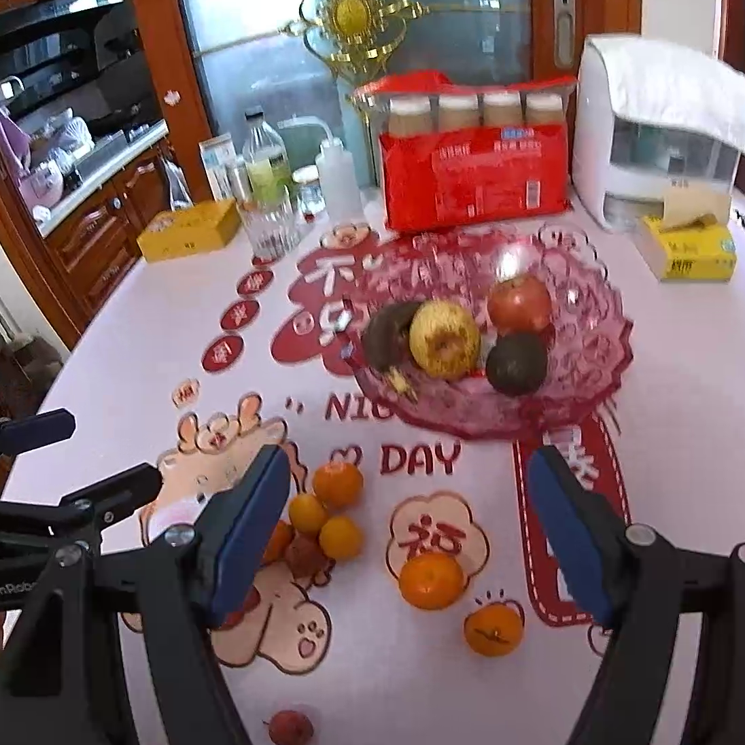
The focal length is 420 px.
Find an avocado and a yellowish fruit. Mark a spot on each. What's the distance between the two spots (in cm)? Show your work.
Avocado: at (518, 355), depth: about 35.4 cm
Yellowish fruit: at (442, 337), depth: about 36.7 cm
Offset across the image: about 6.7 cm
Depth offset = 36.7 - 35.4 = 1.3 cm
Total distance = sqrt(offset across the image^2 + depth offset^2) = sqrt(6.7^2 + 1.3^2) = 6.8 cm
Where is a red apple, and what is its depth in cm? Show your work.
Pixel: (518, 304)
Edges: (488, 306), (551, 301)
Apparent size = sqrt((551 - 488)^2 + (306 - 301)^2) = 63 px
Actual size: about 6.4 cm
Distance = focal length * actual size / apparent size = 420 * 6.4 / 63 = 42.7 cm
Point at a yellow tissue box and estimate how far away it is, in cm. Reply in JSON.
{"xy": [204, 227], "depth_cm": 61.2}
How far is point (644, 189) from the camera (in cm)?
49.3
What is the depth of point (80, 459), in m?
0.366
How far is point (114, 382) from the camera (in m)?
0.448
